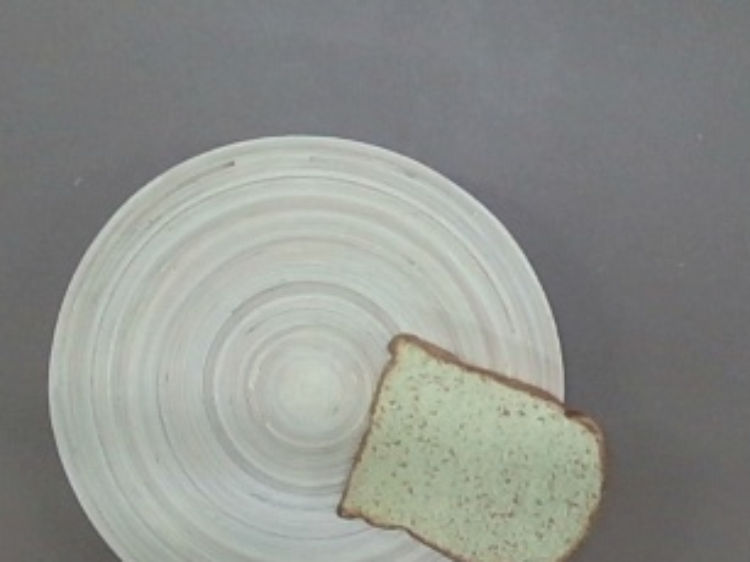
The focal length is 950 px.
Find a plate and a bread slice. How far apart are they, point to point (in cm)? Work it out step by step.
Plate: at (238, 301), depth: about 56.8 cm
Bread slice: at (477, 463), depth: about 54.3 cm
Offset across the image: about 16.9 cm
Depth offset = 56.8 - 54.3 = 2.5 cm
Total distance = sqrt(offset across the image^2 + depth offset^2) = sqrt(16.9^2 + 2.5^2) = 17.1 cm
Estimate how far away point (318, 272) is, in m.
0.563
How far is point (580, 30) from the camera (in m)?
0.553
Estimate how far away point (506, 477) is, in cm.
53.9
